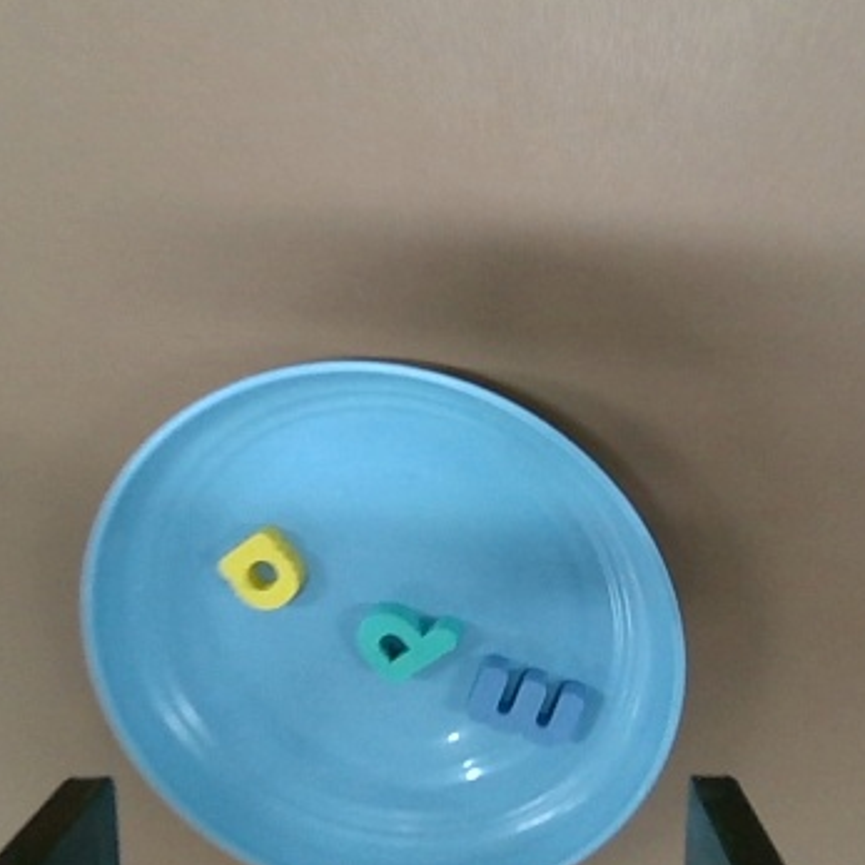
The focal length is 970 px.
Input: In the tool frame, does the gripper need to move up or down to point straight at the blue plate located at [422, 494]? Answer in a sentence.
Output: In the gripper's own frame, the vertical direction toward the blue plate located at [422, 494] is up.
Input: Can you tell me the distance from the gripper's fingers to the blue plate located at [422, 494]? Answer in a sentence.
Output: The blue plate is located 15.5cm from the end effector's fingertips.
